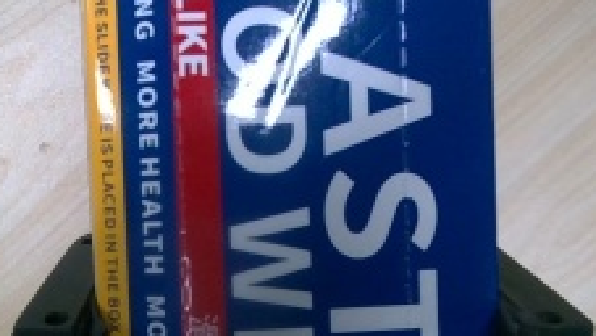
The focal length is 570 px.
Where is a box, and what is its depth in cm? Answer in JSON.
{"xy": [290, 111], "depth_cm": 7.6}
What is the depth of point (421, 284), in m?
0.08
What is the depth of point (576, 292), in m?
0.24
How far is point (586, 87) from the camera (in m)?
0.23
